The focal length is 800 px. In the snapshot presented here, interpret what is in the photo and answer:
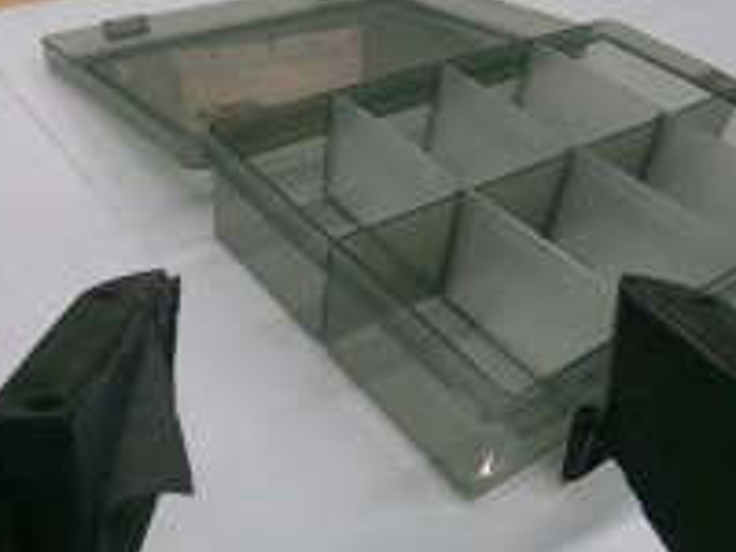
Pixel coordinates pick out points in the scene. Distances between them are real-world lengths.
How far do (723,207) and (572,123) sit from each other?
0.217ft

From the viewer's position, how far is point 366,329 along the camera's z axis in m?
0.212

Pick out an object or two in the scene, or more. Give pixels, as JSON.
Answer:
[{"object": "box", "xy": [528, 204]}]

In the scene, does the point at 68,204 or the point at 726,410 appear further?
the point at 68,204

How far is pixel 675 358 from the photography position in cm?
7.5

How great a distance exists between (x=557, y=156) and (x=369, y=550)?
13.5 centimetres

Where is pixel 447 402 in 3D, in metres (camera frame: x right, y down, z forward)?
(0.019, 0.031, 0.195)

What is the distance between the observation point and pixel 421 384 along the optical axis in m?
0.201

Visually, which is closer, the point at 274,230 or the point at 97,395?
the point at 97,395

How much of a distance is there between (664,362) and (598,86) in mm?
245

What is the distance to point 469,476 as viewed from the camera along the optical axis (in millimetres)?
195

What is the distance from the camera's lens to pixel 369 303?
19.8 centimetres

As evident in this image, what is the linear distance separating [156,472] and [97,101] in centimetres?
26.2

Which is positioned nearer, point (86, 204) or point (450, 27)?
point (86, 204)

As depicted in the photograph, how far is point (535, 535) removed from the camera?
0.641 feet

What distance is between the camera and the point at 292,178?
279 mm

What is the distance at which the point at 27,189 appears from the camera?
274mm

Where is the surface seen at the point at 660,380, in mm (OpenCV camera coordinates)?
(28, 10, 78)
